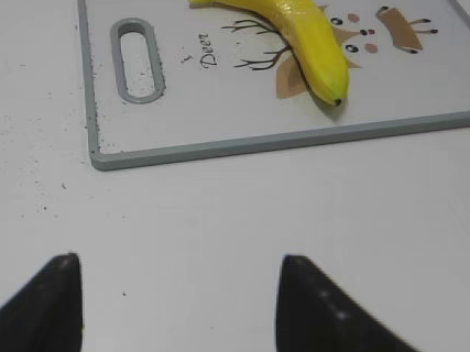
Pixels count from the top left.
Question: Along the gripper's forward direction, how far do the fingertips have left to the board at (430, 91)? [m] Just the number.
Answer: 0.332

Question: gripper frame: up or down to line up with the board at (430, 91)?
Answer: down

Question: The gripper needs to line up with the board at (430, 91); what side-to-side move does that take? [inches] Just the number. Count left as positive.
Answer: -8.2

